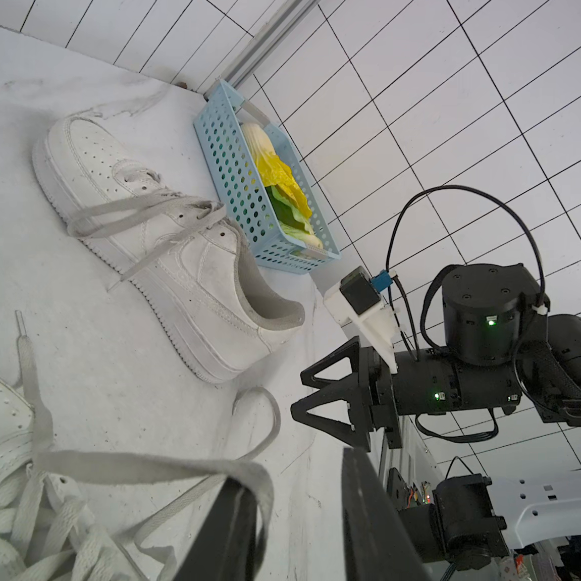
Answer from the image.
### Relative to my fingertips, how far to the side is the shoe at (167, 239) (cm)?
left: 9.5cm

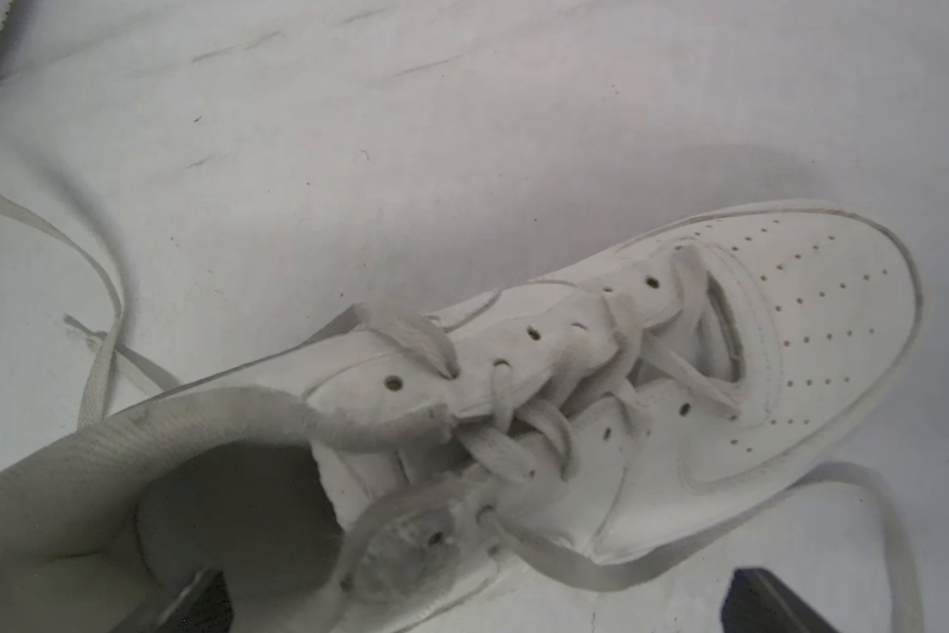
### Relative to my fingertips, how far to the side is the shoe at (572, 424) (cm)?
right: 2.4cm

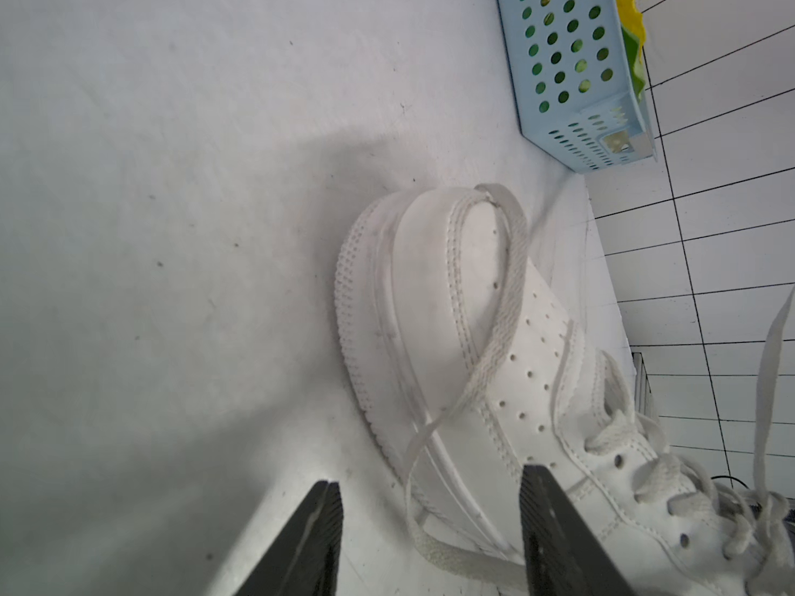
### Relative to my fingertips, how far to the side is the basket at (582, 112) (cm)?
right: 12.6cm

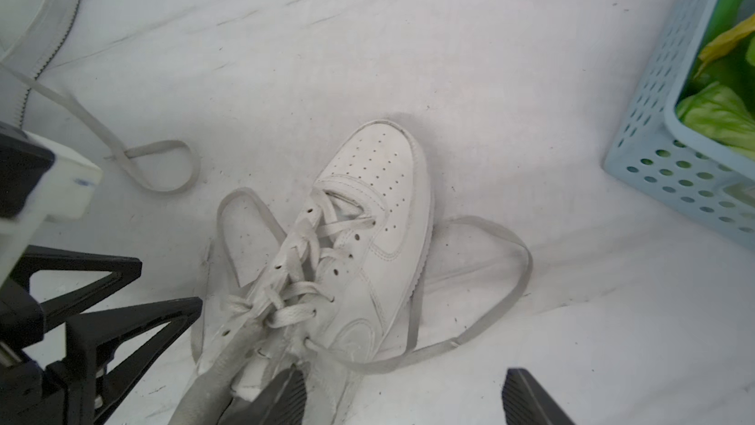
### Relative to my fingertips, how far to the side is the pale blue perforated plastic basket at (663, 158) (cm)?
right: 18.6cm

